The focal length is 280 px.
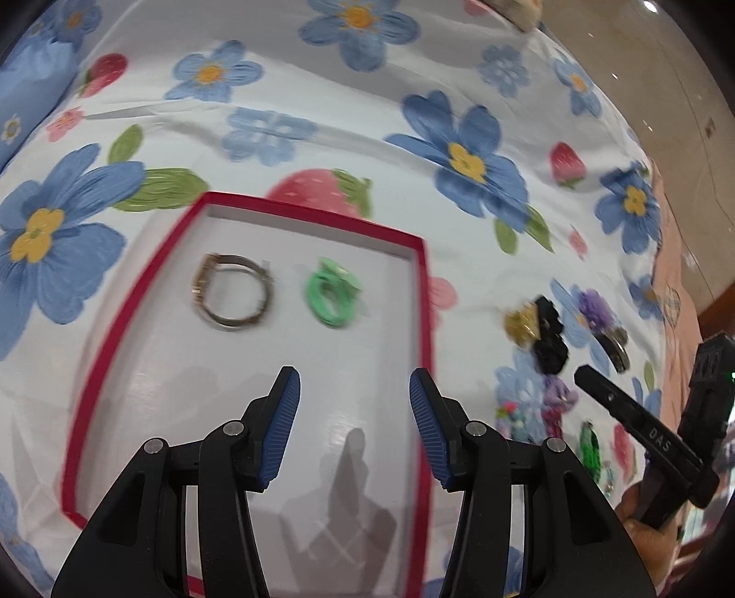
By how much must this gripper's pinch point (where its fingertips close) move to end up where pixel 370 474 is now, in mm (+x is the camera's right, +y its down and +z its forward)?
(11, 73, 25)

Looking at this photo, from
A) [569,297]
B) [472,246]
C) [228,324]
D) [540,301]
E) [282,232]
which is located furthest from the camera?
[569,297]

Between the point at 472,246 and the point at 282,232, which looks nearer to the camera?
the point at 282,232

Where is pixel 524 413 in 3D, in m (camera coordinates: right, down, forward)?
(0.159, 0.103, 0.215)

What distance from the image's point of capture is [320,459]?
0.505 ft

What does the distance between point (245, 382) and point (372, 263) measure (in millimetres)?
148

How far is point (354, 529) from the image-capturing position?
0.131m

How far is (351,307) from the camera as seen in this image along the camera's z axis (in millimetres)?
212

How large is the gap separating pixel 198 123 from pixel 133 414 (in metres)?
0.325

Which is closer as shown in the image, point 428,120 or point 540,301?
point 540,301

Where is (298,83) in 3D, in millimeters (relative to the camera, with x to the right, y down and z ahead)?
(-80, -316, 315)

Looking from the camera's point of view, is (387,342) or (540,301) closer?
(387,342)

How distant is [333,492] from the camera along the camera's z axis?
14.3 centimetres

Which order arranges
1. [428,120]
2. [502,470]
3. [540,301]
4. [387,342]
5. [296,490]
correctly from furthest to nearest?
[428,120]
[540,301]
[387,342]
[296,490]
[502,470]

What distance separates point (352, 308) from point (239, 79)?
0.367m

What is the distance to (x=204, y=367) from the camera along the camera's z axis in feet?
0.543

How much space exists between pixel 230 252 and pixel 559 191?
63.5cm

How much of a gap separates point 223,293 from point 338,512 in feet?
0.562

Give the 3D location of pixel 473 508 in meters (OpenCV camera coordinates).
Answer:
(0.027, 0.046, 0.048)

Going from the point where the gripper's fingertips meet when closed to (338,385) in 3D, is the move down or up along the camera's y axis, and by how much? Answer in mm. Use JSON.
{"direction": "down", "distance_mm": 20}

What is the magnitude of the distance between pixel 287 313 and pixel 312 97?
1.061 feet

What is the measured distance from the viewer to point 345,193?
0.285 m

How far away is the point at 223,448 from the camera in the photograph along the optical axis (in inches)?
2.59

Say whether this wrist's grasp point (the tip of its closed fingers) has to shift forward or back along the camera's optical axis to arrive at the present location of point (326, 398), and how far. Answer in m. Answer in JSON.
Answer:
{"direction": "forward", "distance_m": 0.048}

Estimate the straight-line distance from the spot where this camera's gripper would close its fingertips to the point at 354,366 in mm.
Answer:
66

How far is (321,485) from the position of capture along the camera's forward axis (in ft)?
0.473

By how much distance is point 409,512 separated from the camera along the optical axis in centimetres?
14.3
